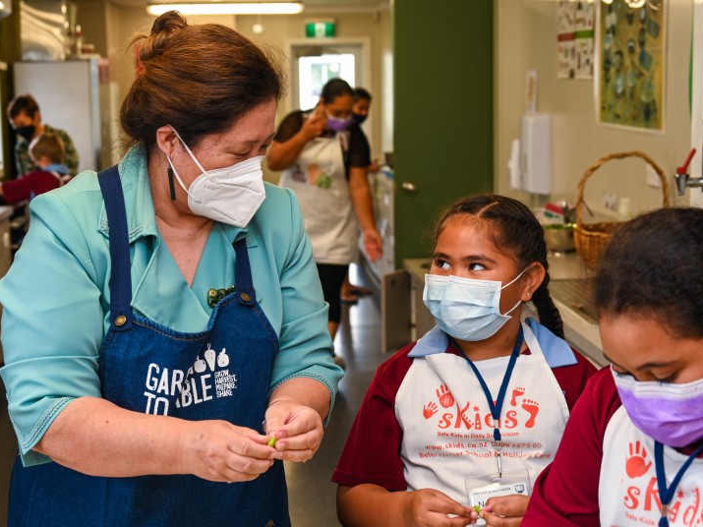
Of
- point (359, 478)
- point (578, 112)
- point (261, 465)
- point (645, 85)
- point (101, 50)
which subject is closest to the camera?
point (261, 465)

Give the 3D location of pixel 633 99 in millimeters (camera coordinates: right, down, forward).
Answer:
(1084, -629, 3964)

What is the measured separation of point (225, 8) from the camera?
9.17 metres

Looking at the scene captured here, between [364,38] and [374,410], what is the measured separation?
11.1 metres

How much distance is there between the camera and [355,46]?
12.7 meters

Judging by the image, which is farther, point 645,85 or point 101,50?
point 101,50

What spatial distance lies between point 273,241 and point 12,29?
26.5 feet

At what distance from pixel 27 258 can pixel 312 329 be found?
469 mm

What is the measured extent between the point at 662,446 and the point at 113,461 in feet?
2.40

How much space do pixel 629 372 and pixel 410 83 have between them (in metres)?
4.49

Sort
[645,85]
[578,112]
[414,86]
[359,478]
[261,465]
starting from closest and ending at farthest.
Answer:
[261,465]
[359,478]
[645,85]
[578,112]
[414,86]

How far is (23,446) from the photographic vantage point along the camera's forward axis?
1.46 meters

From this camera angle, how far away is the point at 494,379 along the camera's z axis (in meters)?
1.89

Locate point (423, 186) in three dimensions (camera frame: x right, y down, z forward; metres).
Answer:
(0.40, -0.43, 5.69)

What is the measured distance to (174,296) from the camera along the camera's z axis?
1.57m

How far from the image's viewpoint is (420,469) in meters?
1.83

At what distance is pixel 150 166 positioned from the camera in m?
1.66

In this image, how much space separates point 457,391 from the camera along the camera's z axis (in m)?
1.87

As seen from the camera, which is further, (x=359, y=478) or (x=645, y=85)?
(x=645, y=85)

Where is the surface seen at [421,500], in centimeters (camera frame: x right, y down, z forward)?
(11, 38, 166)

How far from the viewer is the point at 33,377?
1441 mm

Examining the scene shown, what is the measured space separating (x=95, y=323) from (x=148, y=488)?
0.87 ft
